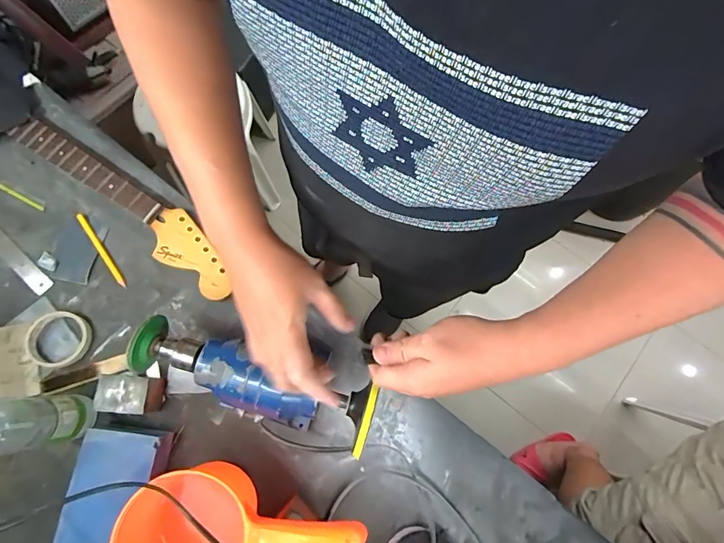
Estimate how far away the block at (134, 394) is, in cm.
59.1
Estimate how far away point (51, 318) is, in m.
0.611
